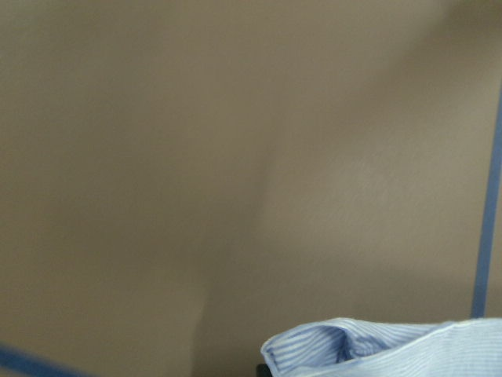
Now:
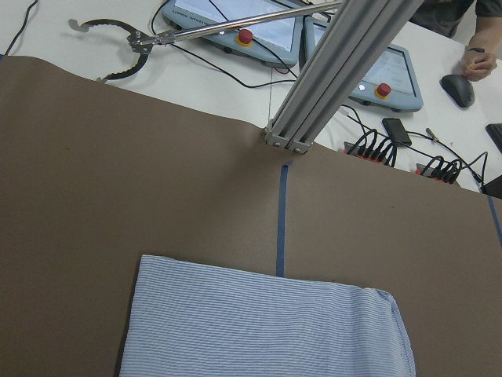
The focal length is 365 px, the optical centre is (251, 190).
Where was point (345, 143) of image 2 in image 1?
out of view
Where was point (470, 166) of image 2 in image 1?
out of view
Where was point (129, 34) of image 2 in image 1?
out of view
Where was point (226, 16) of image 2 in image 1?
out of view
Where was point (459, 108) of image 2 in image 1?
out of view
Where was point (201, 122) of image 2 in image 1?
out of view
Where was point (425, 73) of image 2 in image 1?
out of view
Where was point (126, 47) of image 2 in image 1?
out of view
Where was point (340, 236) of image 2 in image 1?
out of view
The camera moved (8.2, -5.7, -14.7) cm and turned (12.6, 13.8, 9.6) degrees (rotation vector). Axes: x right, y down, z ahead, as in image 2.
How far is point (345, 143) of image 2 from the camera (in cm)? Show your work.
In image 1: out of view, so can't triangulate
Depth by eye ≈ 74.2 cm
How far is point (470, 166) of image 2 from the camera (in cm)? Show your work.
In image 1: out of view, so can't triangulate
Depth by eye ≈ 84.3 cm
